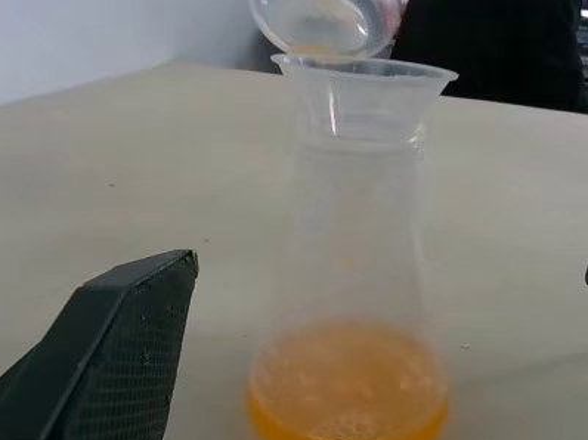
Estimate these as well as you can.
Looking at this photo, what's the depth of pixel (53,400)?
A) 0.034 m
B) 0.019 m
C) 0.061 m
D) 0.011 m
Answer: C
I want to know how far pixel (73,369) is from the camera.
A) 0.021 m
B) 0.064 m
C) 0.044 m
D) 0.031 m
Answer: B
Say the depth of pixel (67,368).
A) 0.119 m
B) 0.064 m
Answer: B
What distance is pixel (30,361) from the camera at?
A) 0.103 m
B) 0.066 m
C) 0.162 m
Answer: B
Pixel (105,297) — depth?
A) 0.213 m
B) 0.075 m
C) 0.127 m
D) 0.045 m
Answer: B
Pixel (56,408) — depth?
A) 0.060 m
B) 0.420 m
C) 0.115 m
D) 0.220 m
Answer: A
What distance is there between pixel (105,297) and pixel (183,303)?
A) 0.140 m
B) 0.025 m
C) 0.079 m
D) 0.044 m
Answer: B
